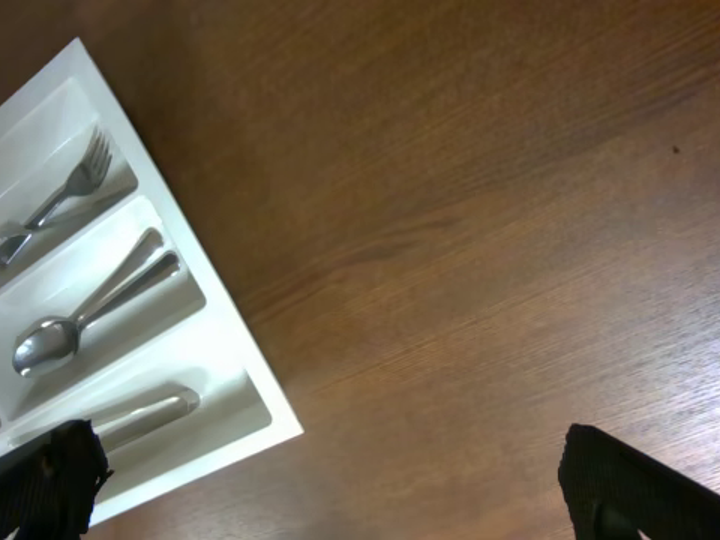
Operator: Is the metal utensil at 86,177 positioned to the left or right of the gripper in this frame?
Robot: Left.
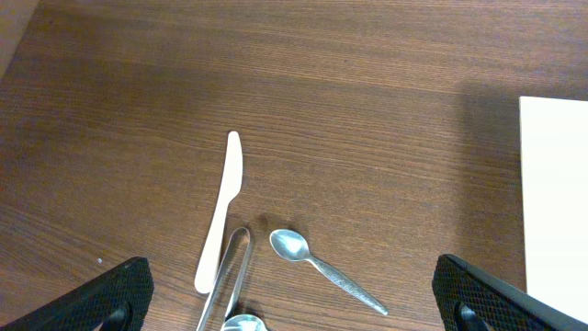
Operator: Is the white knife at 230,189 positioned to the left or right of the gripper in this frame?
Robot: Left.
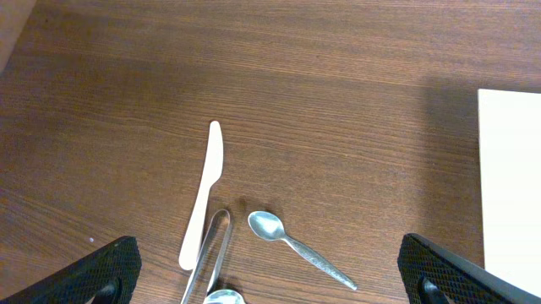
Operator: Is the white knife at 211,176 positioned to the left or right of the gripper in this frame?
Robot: Left.
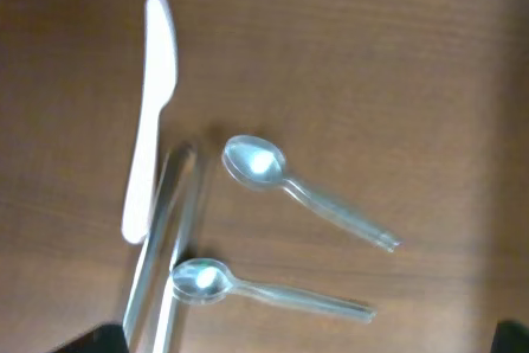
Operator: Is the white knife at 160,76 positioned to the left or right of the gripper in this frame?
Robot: Left.
